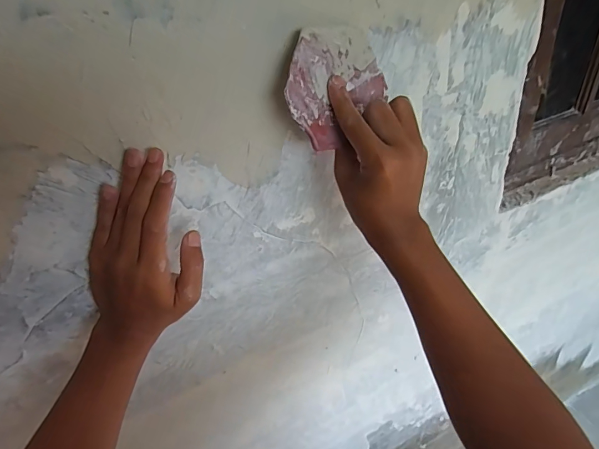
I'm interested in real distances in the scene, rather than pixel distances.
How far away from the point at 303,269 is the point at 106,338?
22.3 centimetres

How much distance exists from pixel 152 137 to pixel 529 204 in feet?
1.878

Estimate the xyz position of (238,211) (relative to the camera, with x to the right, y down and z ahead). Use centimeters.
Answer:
(-6.0, -1.3, 39.1)

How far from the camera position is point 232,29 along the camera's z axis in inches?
11.98

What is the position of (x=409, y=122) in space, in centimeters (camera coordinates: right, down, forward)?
(9.1, -8.4, 32.4)

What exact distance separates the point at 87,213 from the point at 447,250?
0.475m

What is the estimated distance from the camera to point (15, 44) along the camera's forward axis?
0.820ft

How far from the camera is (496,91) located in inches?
18.42

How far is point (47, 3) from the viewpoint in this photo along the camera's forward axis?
24.7cm

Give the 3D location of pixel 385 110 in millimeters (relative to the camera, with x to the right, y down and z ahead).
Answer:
(68, -91, 313)

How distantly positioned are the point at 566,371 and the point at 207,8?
1.466 m

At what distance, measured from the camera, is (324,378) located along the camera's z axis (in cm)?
62.9

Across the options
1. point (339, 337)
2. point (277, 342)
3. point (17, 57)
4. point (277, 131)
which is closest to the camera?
point (17, 57)

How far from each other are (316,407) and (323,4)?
598 millimetres

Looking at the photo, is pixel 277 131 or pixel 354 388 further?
pixel 354 388

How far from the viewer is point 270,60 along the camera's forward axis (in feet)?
1.079

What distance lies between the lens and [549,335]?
1.012 metres

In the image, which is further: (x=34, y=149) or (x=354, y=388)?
(x=354, y=388)

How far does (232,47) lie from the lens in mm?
311

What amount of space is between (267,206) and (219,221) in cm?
5.1

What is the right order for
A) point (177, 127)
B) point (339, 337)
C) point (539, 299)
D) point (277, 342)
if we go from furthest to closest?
point (539, 299) → point (339, 337) → point (277, 342) → point (177, 127)

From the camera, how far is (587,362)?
130.7 cm

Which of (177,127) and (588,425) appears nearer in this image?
(177,127)
